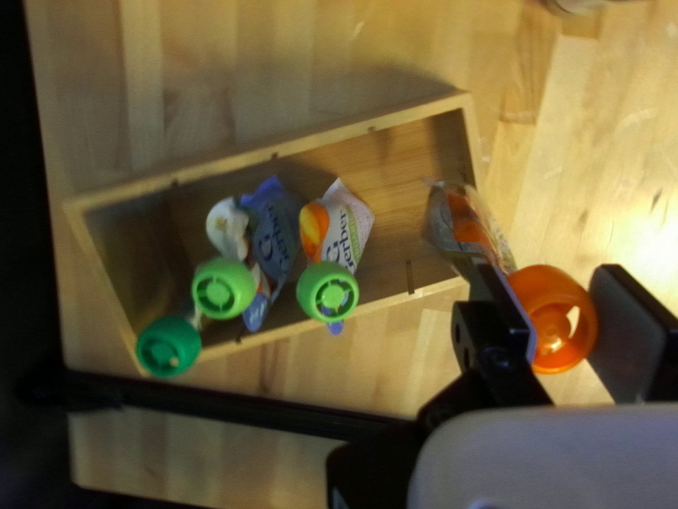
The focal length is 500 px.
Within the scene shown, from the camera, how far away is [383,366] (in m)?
0.454

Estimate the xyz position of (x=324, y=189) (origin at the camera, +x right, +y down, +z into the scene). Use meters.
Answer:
(-0.011, -0.051, 0.394)

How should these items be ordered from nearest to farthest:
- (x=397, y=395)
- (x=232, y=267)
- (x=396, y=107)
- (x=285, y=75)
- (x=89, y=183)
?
(x=232, y=267)
(x=396, y=107)
(x=285, y=75)
(x=89, y=183)
(x=397, y=395)

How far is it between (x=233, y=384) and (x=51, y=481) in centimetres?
43.1

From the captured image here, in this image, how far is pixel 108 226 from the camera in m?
0.326

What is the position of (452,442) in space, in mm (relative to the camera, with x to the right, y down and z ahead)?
(18, 29, 77)

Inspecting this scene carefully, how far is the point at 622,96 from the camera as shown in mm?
357

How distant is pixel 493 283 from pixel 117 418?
479 millimetres

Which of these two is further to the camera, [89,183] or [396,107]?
[89,183]

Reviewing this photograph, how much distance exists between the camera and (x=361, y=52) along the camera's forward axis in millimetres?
363

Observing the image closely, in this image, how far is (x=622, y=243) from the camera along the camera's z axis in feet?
1.290

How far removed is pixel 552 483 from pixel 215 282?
0.214 meters

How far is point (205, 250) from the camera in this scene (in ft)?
1.374

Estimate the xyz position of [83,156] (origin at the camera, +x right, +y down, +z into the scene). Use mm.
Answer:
(-207, -79, 409)

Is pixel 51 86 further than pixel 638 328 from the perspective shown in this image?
Yes

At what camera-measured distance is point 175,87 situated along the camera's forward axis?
0.384 metres

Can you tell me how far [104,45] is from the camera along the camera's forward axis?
1.240 ft

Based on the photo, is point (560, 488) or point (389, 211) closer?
point (560, 488)

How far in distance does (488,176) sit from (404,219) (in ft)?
0.236

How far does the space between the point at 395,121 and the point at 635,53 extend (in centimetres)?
18.3

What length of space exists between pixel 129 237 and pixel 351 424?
0.261m

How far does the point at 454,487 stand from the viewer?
0.230 feet

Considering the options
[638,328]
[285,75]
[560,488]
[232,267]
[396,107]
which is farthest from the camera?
[285,75]
